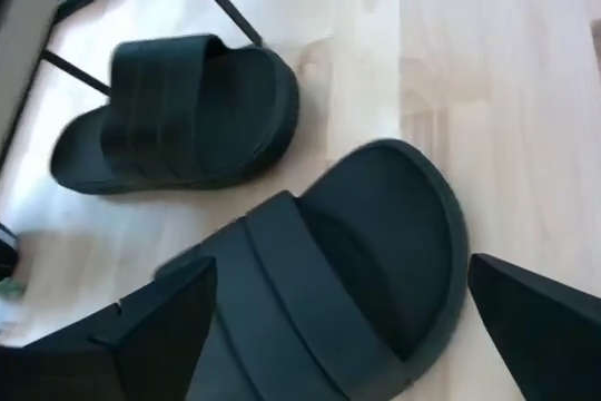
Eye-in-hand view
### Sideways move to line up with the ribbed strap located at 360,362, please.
Right by 10 millimeters

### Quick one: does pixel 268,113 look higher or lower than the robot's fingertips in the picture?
Higher

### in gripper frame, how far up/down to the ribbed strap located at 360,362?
Down by 56 millimeters

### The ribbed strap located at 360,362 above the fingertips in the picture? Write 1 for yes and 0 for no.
0

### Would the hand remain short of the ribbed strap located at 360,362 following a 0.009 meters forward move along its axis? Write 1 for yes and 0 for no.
1

